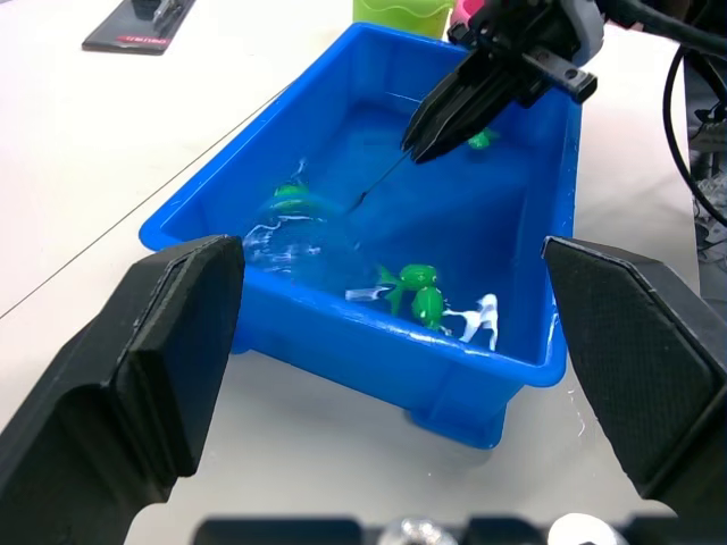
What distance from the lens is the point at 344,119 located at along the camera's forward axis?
0.370 metres

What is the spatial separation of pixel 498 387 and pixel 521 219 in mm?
162

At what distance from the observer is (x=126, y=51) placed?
0.459 m

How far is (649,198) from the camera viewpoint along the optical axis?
0.360 meters

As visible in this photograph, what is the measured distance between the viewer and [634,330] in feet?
0.222

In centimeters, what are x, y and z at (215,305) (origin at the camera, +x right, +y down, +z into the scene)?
(-2.6, 0.6, 7.8)

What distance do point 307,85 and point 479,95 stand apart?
0.366 ft

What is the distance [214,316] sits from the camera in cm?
7.7

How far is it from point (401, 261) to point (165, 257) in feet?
0.667

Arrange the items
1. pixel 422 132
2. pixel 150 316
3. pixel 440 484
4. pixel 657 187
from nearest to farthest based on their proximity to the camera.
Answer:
pixel 150 316, pixel 440 484, pixel 422 132, pixel 657 187

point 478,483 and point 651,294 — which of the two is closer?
point 651,294

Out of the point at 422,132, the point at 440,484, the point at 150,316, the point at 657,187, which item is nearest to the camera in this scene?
the point at 150,316

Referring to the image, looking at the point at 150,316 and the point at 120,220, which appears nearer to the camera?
the point at 150,316

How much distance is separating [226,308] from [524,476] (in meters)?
0.187

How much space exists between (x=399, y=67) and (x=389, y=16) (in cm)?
6.3

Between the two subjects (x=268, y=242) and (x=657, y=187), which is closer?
(x=268, y=242)

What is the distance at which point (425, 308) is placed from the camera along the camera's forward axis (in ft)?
0.793

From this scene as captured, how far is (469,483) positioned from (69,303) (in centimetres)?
24.4

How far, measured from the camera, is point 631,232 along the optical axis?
32.8 cm

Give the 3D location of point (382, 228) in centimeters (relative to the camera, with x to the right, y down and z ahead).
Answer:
(1.4, -2.8, 28.7)

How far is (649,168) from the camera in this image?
0.385 metres

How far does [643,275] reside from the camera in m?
0.068

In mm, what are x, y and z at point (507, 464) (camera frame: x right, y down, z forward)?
(71, 94, 214)
